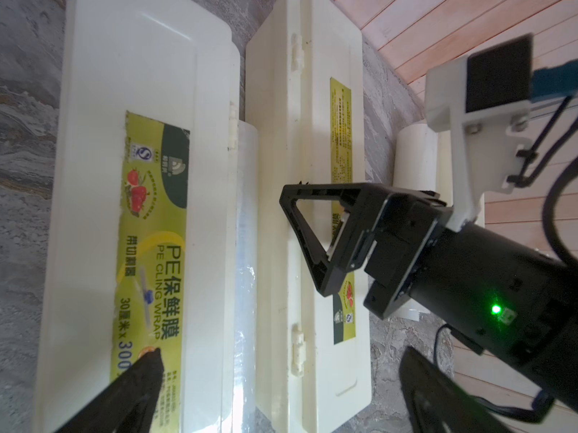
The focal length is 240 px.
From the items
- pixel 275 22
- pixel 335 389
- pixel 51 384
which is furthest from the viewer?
pixel 275 22

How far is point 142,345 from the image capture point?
106mm

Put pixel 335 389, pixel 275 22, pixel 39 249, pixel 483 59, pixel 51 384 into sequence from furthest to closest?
pixel 275 22 → pixel 335 389 → pixel 39 249 → pixel 483 59 → pixel 51 384

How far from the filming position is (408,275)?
0.129m

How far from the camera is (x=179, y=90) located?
0.408 feet

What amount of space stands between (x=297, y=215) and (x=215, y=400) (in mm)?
108

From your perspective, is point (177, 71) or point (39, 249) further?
point (39, 249)

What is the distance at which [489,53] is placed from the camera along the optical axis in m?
0.118

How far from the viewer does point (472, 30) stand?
467mm

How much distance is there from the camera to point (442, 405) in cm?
7.0

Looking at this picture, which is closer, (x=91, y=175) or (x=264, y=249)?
(x=91, y=175)

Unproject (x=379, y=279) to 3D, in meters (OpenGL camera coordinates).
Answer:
(0.047, -0.031, -0.128)

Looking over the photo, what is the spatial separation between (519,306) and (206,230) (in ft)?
0.506

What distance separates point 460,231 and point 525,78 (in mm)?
69

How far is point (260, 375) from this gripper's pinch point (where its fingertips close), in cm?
12.7

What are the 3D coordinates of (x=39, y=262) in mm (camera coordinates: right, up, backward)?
(-158, -27, -146)

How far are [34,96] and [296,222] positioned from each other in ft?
0.607

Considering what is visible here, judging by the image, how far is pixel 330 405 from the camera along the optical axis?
0.594 ft

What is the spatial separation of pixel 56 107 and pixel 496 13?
638 millimetres

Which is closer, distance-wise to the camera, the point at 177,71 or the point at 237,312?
the point at 177,71

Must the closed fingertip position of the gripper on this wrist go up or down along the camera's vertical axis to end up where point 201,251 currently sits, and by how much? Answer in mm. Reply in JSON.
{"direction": "up", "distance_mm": 35}

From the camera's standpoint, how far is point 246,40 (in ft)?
0.870

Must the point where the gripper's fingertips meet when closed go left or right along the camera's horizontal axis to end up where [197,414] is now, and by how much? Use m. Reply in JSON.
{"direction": "left", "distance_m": 0.042}

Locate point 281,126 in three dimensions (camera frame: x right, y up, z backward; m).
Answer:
(-0.007, 0.069, -0.200)

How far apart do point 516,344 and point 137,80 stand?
0.677 feet

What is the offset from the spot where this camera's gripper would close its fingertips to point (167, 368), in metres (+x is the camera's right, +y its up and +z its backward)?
(-0.054, -0.015, -0.018)

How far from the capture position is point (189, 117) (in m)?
0.127
